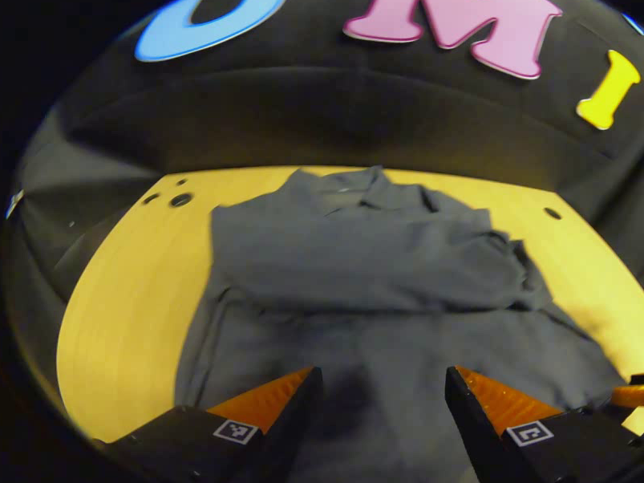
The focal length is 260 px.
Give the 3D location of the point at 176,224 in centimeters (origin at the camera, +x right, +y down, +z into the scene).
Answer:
(-25.9, -3.8, 40.0)

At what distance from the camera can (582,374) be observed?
0.115 m

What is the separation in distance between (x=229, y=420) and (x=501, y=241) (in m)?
0.344

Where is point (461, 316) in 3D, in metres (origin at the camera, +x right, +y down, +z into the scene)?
(0.137, 0.086, 0.219)

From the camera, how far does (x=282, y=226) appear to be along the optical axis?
351 mm

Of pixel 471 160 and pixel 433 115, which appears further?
pixel 471 160

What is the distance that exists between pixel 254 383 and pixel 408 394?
0.442 ft

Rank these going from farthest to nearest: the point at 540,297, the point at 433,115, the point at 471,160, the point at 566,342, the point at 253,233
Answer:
the point at 471,160 → the point at 433,115 → the point at 253,233 → the point at 540,297 → the point at 566,342

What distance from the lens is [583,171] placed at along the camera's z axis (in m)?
0.352

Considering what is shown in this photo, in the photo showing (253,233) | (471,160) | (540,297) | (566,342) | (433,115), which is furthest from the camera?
(471,160)

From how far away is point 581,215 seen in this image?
47.8 cm

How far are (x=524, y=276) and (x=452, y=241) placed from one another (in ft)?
0.349

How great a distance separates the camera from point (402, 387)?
178 millimetres

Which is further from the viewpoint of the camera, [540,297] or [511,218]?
[511,218]

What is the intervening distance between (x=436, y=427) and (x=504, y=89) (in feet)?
1.811

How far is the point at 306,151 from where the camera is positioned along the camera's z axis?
1.626ft

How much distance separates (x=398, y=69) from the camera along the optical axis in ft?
1.025

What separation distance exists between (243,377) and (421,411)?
0.519 feet

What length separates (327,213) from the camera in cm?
39.0

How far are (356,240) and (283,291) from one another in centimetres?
11.8

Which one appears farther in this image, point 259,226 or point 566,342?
point 259,226

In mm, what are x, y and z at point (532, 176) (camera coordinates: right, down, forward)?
(483, -192, 442)

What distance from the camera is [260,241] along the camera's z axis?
12.78 inches
